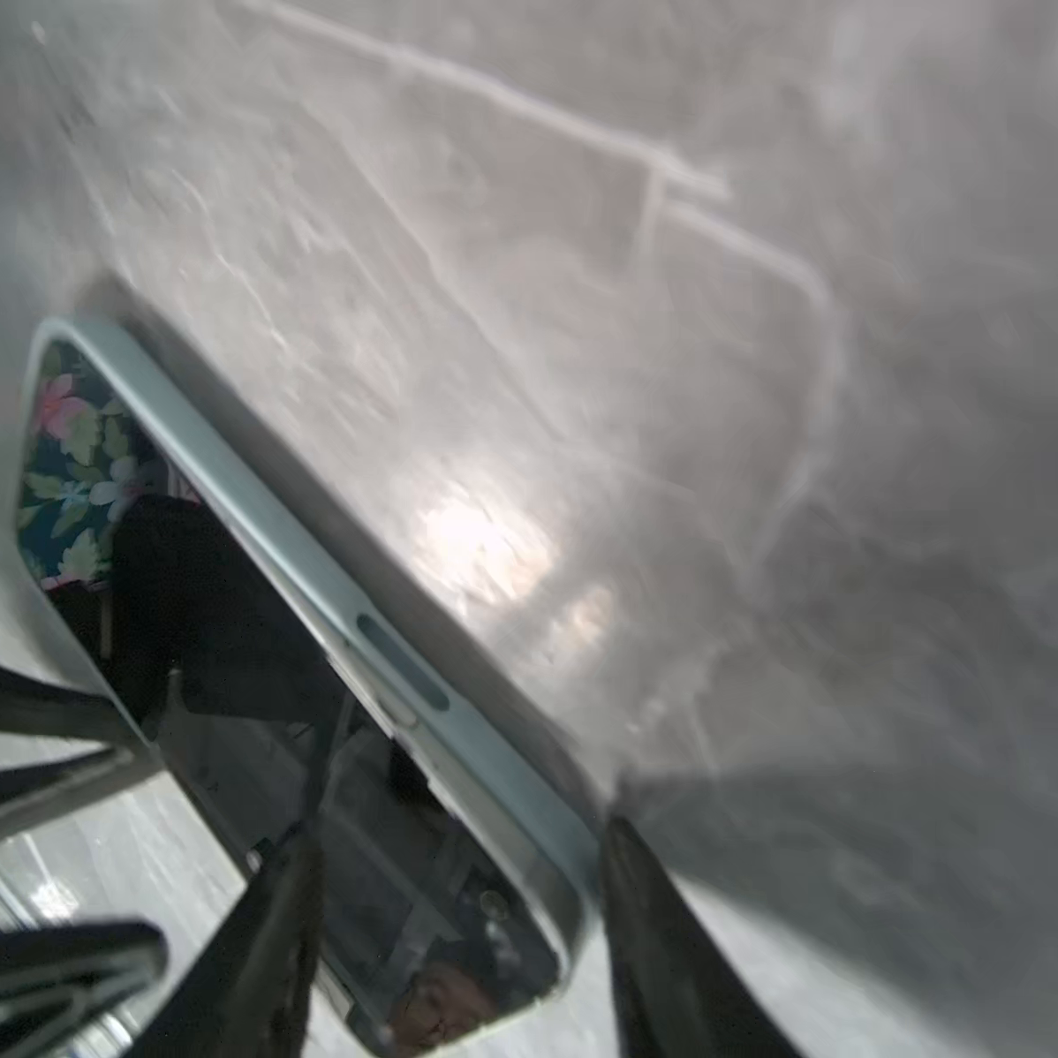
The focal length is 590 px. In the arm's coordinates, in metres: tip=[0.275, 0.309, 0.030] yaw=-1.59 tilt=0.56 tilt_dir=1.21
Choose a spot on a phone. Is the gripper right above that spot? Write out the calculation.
Phone: pixel (298, 712)
Where the gripper would land: (493, 779)
Offset right in the picture ≈ -0.043 m
Offset up in the picture ≈ 0.002 m
Picture right, in the arm's axes = (cos(yaw), sin(yaw)) = (cos(-1.59), sin(-1.59)) = (-0.019, -1.000)
Picture up, in the arm's axes = (-sin(yaw), cos(yaw)) = (1.000, -0.019)
Move = offset right * picture right + offset up * picture up = -0.043 * (-0.019, -1.000) + 0.002 * (1.000, -0.019) = (0.003, 0.043) m
Target = tip + move = (0.275, 0.309) + (0.003, 0.043) = (0.278, 0.352) m
Distance to move = sqrt(0.003^2 + 0.043^2) = 0.043 m
Lined up (within 0.02 m)? 0.043 >= 0.02, so no
